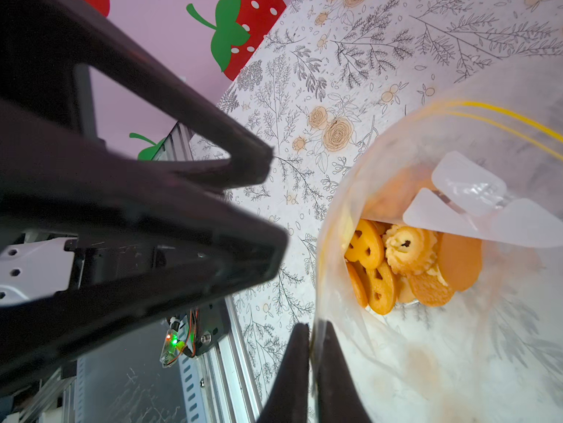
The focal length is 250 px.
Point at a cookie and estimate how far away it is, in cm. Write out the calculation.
Position in the image: (402, 263)
Edge pixels: (407, 273), (411, 227)
Size in the image = √((411 - 407)² + (273 - 227)²) = 46 px
Actual size ≈ 3.1 cm
Distance from the camera = focal length × actual size / size in the image = 250 × 3.1 / 46 = 16.8 cm
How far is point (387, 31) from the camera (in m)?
0.282
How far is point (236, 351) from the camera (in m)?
0.310
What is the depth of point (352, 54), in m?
0.303
